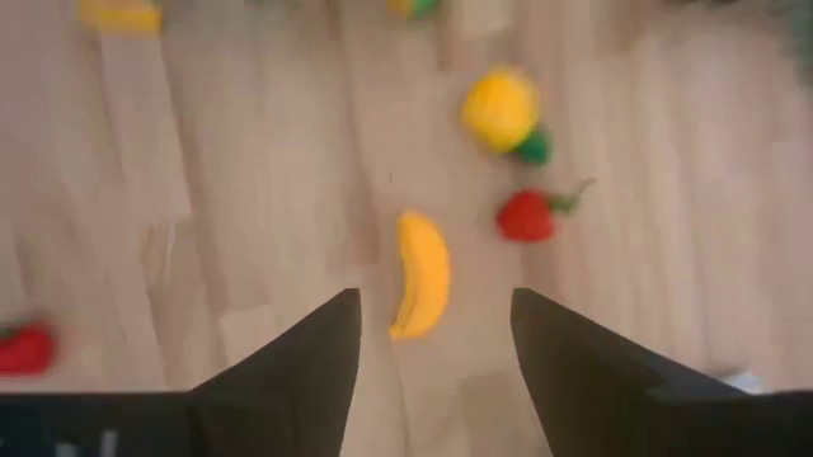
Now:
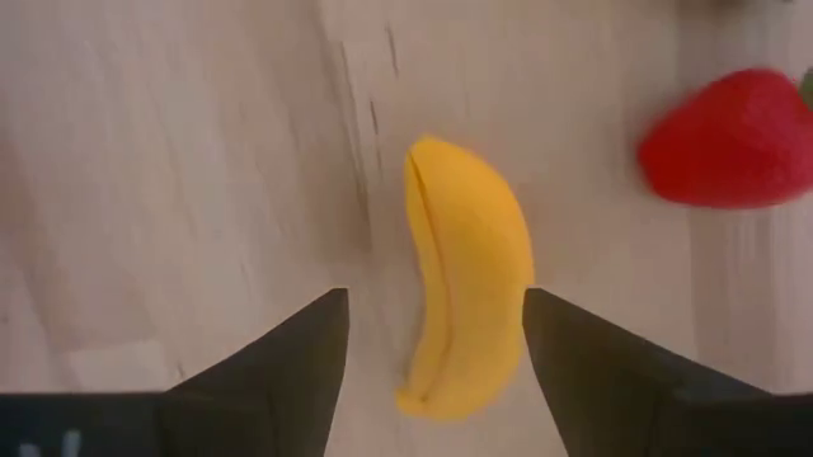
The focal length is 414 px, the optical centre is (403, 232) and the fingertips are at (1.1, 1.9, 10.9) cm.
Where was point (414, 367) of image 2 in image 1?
[400, 311]
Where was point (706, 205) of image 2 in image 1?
[523, 239]
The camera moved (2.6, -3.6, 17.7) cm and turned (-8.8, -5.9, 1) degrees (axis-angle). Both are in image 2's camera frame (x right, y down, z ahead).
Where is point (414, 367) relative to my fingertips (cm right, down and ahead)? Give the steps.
Same point in image 1: (400, 311)
Lens distortion: small
With the camera's turn undone = (400, 311) rotated by (8.8, 5.9, -1) degrees = (443, 246)
Disparity in y = 246 - 367 = -121 px
Pixels from centre = 246 - 232 = 14 px
Depth = (focal length * move down - pixels from centre * move ahead) / disparity = (414 * (-3.6) - 14 * 17.7) / (-121) = (-1490.4 - 247.8) / (-121) = -1738.2 / (-121) = 14.4 cm
Right of the camera = (x - centre x) * depth / focal length = (414 - 403) * 14.4 / 414 = 0.4 cm
Down from the camera = (y - centre y) * depth / focal length = (367 - 232) * 14.4 / 414 = 4.7 cm
Offset = (right, down, depth) - fingertips = (0.4, 4.7, 14.4) - (1.1, 1.9, 10.9) = (-0.7, 2.8, 3.5) cm
Between the fingers? no
